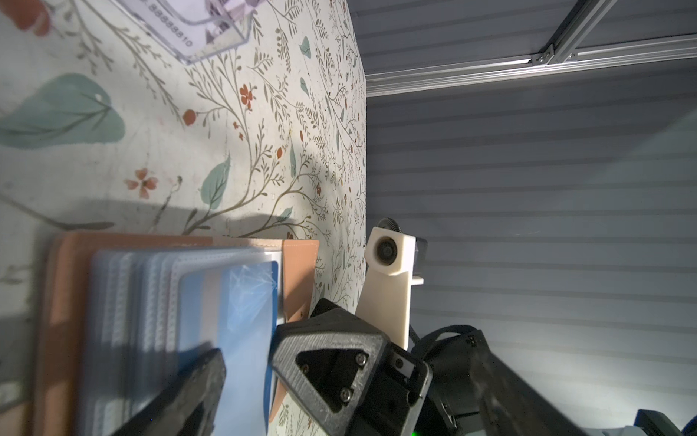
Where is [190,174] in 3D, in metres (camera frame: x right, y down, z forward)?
(-0.073, -0.019, 0.115)

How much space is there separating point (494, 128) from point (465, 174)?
0.415ft

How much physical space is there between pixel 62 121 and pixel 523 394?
149 mm

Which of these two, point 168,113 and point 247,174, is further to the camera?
point 247,174

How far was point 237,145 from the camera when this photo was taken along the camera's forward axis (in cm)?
14.8

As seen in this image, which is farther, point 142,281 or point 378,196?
point 378,196

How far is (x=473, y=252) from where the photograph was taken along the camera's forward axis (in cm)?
61.0

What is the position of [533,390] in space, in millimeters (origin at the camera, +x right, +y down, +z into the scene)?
(52, 45, 70)

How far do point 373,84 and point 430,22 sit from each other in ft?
0.646

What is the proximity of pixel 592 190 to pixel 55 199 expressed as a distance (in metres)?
0.812

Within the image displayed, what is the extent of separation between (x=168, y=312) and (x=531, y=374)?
739mm

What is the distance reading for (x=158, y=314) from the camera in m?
0.076

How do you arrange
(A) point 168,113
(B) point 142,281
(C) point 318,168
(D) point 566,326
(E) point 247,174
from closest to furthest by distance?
1. (B) point 142,281
2. (A) point 168,113
3. (E) point 247,174
4. (C) point 318,168
5. (D) point 566,326

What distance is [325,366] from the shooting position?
0.166 metres

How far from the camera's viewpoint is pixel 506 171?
0.611m

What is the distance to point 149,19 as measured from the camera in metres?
0.093

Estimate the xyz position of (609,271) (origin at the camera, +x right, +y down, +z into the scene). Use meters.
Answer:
(0.570, 0.108, 0.551)

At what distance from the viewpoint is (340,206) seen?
1.261 feet

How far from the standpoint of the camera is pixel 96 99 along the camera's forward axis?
8.0 cm

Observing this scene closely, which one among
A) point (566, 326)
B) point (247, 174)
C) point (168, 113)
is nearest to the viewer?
point (168, 113)

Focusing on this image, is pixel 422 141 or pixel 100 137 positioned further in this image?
pixel 422 141

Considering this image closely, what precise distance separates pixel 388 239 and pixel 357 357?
8.2 cm

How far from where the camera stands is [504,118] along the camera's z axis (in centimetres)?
62.4
